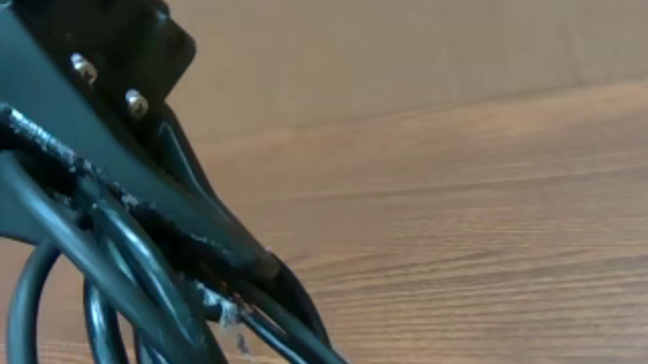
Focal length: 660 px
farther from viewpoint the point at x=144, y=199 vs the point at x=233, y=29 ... the point at x=233, y=29
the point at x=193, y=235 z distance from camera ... 5 inches
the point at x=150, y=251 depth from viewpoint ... 5 inches
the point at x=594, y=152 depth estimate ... 22 inches
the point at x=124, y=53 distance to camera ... 7 inches
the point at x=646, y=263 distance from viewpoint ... 17 inches
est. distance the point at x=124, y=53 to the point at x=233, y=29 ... 26 inches
